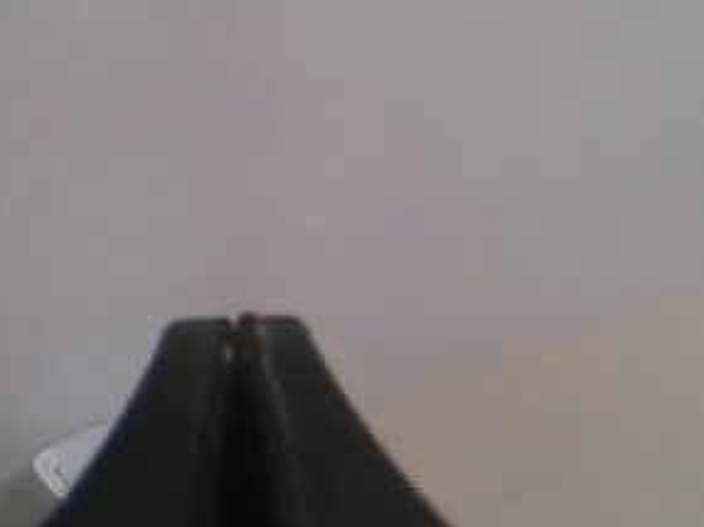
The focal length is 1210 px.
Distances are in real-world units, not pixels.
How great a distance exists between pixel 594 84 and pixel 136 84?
39.5cm

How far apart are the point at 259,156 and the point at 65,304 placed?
0.520ft

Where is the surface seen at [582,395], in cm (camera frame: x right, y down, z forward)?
(16.5, 9.3, 93.4)

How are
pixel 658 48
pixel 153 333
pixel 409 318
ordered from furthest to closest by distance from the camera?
pixel 658 48 > pixel 409 318 > pixel 153 333

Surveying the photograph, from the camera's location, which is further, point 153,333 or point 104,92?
point 153,333

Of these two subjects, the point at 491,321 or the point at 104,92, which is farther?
the point at 491,321

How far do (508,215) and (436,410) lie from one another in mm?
154

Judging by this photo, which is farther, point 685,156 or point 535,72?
point 685,156

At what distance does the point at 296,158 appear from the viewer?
80.9 cm

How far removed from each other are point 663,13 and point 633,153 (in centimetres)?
11.4

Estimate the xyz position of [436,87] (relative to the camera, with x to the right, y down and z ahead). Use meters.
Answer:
(0.061, -0.125, 0.864)

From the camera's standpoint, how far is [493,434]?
884 mm

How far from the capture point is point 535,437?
88.1 centimetres

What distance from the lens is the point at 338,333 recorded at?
87.2 cm

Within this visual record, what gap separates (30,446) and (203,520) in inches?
27.56

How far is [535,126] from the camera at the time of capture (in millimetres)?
933

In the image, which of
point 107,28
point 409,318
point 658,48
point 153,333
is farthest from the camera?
point 658,48

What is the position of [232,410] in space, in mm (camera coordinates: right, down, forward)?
(-10, 12, 99)

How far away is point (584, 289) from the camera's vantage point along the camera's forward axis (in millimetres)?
1012

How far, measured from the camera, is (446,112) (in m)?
0.877

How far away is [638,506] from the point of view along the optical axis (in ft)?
2.606

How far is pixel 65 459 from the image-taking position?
2.427 ft

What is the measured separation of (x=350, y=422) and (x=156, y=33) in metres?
0.653
